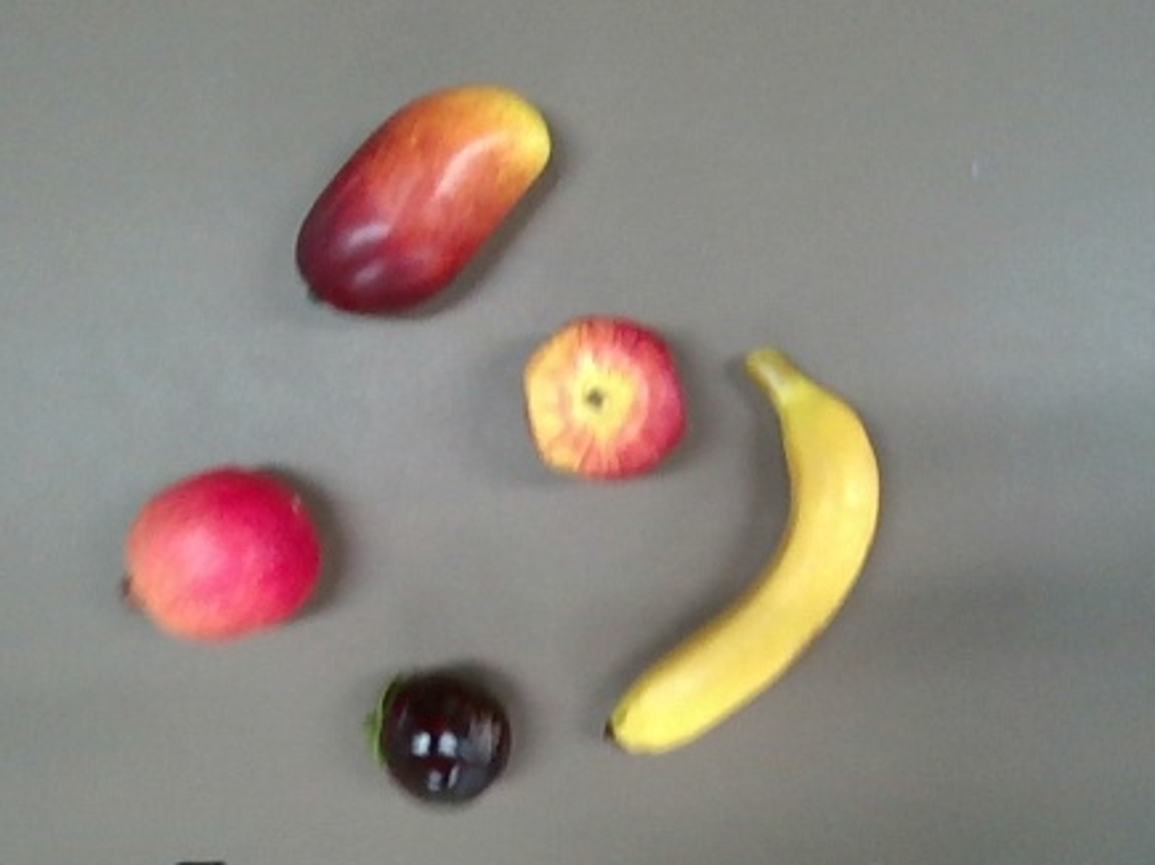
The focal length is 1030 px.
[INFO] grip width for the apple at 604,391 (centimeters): 6.4
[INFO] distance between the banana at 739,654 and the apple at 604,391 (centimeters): 13.2
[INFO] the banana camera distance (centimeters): 45.5
